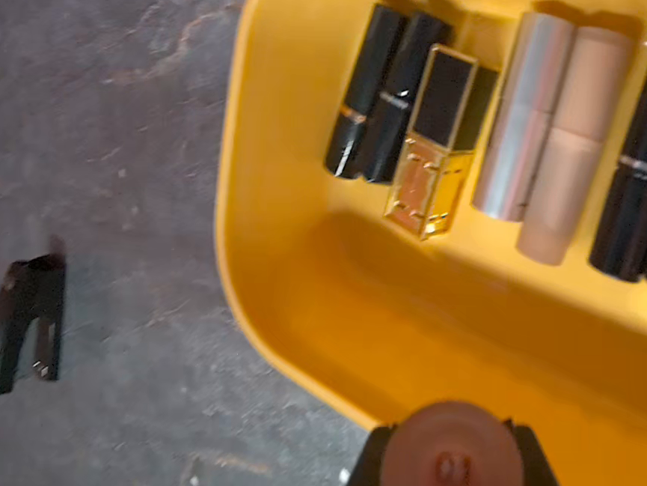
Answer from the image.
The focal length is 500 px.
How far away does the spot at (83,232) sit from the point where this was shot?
approx. 47.2 cm
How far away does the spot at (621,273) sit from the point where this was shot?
approx. 16.2 cm
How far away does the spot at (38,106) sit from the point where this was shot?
approx. 50.0 cm
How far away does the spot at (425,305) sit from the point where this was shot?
approx. 24.5 cm
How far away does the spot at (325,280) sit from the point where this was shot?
approx. 26.7 cm
